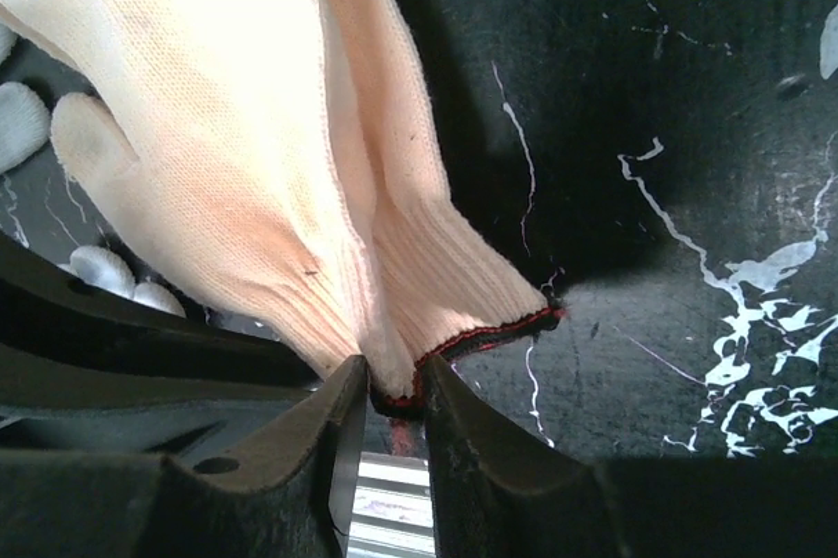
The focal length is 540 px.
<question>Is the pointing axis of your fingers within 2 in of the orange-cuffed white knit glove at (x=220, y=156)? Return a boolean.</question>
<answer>false</answer>
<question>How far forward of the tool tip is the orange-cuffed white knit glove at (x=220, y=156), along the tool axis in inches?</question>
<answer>roughly 1.9 in</answer>
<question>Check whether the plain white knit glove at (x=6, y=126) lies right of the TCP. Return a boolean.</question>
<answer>false</answer>
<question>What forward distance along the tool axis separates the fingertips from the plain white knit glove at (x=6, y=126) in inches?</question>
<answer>roughly 3.9 in</answer>
